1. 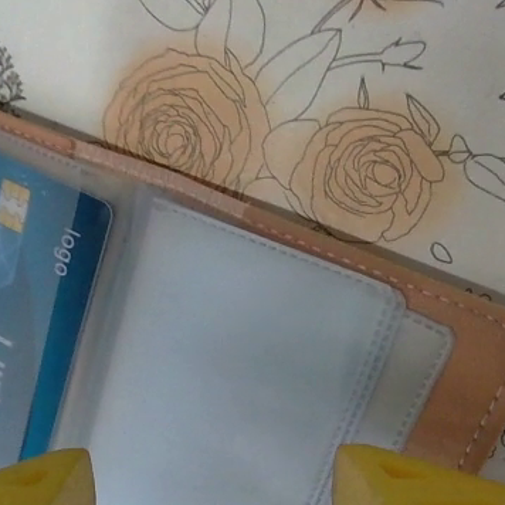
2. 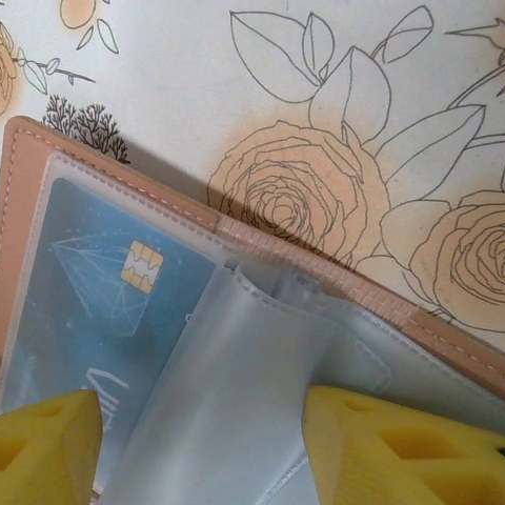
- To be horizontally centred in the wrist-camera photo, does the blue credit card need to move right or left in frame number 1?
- right
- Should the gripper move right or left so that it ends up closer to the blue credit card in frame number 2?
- left
